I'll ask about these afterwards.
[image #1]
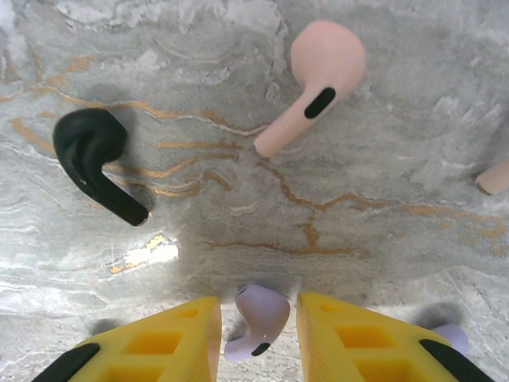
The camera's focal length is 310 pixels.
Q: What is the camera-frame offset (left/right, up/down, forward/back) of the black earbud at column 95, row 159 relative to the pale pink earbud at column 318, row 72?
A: 5.2 centimetres left, 1.7 centimetres down and 1.2 centimetres forward
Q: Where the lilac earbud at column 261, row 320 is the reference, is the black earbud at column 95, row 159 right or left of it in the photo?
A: left
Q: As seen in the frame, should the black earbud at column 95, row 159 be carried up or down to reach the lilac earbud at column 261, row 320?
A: down
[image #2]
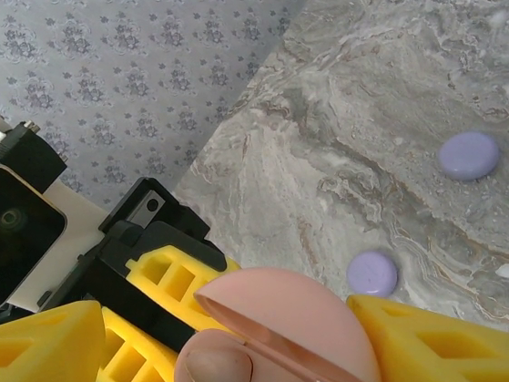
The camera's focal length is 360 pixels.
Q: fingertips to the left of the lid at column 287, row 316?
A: yes
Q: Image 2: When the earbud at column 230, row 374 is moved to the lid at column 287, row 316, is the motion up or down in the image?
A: up
